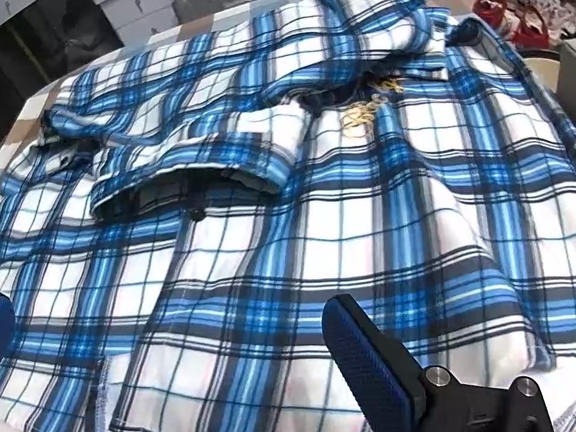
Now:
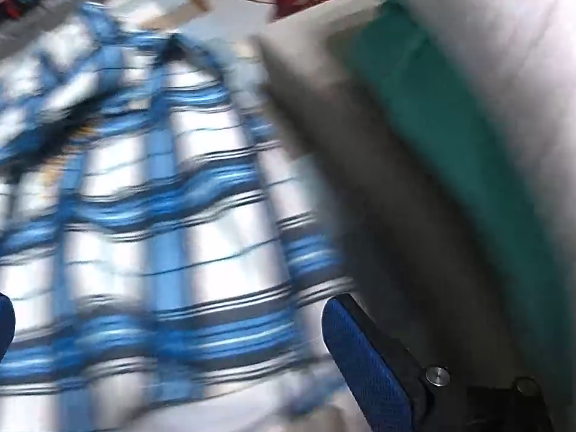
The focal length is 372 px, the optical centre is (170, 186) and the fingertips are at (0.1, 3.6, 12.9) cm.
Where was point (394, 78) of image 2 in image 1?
out of view
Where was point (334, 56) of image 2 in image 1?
out of view
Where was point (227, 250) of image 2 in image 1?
[557, 232]
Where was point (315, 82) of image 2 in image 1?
out of view
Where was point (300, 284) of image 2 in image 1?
out of view
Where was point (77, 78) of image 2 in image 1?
[395, 27]
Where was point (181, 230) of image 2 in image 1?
[515, 203]
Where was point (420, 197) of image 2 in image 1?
out of view
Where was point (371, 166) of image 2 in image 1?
out of view
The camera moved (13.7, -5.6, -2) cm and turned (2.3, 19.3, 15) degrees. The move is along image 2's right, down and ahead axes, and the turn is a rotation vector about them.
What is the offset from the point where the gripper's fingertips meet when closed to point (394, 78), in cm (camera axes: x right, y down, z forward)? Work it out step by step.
In image 1: out of view, so can't triangulate
Estimated depth ≈ 14.3 cm
Right of the camera ≈ 10.3 cm
Down from the camera ≈ -5.0 cm
From the fingertips = (right, down, depth) - fingertips = (10.3, -5.0, 14.3) - (0.1, 3.6, 12.9) = (10.2, -8.6, 1.4) cm
Between the fingers? no
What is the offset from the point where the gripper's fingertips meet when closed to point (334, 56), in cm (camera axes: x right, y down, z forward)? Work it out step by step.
In image 1: out of view, so can't triangulate
Estimated depth ≈ 20.4 cm
Right of the camera ≈ 10.1 cm
Down from the camera ≈ -8.0 cm
From the fingertips = (right, down, depth) - fingertips = (10.1, -8.0, 20.4) - (0.1, 3.6, 12.9) = (10.0, -11.6, 7.5) cm
Between the fingers? no
